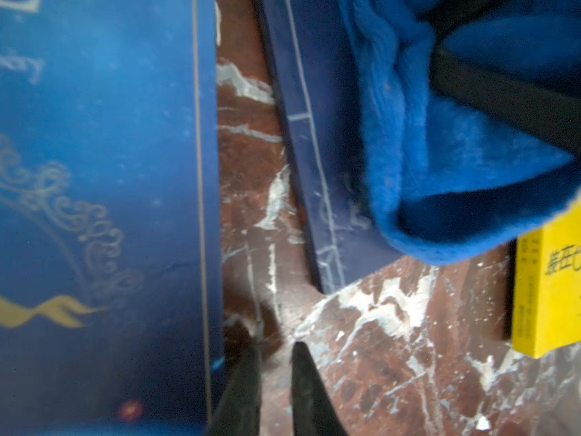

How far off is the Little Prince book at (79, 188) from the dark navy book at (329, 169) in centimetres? 8.4 cm
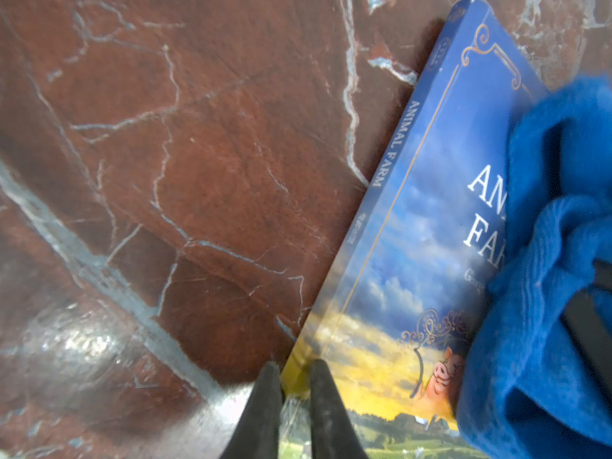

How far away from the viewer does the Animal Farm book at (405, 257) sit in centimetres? 10.6 cm
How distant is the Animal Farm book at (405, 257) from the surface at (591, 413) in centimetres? 9.1 cm
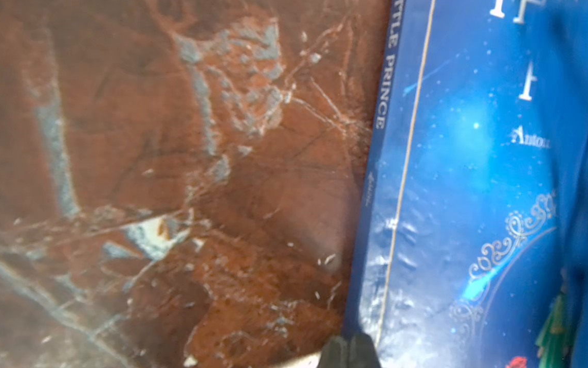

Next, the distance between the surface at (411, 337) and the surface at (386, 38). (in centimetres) 8.3 cm
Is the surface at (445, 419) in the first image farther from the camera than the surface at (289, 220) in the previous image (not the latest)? Yep
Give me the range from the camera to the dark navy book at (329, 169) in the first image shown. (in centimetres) 10.0 cm
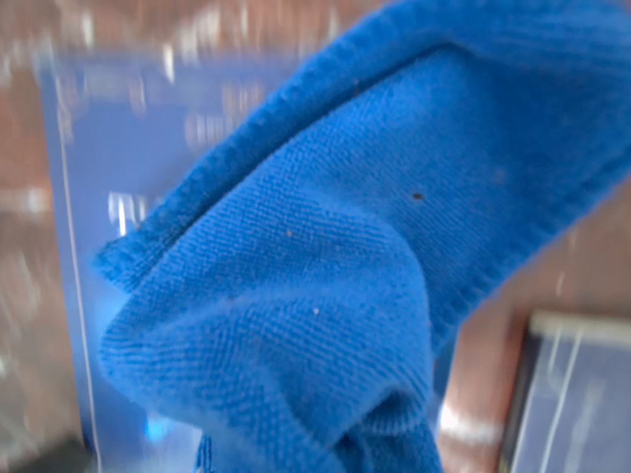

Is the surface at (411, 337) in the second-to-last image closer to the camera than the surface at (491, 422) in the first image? Yep
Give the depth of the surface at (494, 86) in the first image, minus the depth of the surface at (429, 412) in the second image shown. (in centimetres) -4.9 cm
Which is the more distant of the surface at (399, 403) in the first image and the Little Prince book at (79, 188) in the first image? The surface at (399, 403) in the first image
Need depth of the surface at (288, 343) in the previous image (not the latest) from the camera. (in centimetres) 10.2 cm
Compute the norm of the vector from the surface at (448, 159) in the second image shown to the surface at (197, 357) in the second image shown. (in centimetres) 12.1 cm
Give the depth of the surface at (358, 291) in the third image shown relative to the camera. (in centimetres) 9.9 cm
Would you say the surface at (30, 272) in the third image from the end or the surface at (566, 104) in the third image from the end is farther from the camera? The surface at (566, 104) in the third image from the end
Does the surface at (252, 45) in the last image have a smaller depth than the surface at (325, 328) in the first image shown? Yep
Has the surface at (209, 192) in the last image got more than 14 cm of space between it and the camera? Nope
